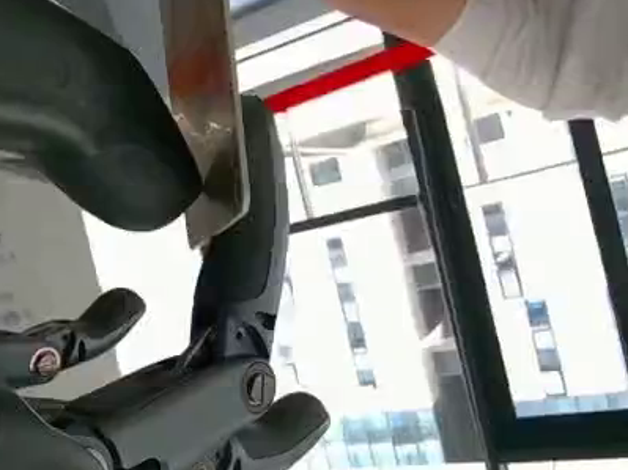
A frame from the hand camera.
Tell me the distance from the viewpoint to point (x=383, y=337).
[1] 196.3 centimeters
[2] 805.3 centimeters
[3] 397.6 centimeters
[3] 397.6 centimeters
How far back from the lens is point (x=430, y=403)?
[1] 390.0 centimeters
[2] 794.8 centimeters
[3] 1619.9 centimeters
[1] 390.0 centimeters
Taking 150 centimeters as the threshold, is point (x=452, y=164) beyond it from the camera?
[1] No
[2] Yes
[2] Yes
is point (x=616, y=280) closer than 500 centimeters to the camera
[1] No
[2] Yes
[2] Yes
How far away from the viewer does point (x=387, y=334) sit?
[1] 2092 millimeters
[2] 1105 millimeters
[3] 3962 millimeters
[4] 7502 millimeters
[3] 3962 millimeters
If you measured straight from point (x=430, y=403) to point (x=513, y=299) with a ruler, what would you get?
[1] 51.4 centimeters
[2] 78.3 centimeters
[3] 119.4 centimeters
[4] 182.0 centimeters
[2] 78.3 centimeters
